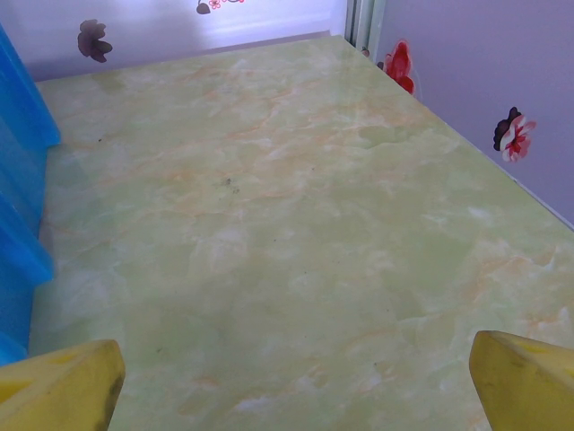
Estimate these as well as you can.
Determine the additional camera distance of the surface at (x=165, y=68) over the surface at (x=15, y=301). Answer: ~204 mm
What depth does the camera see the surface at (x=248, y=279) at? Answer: ~190 mm
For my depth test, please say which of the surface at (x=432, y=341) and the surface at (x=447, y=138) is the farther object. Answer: the surface at (x=447, y=138)
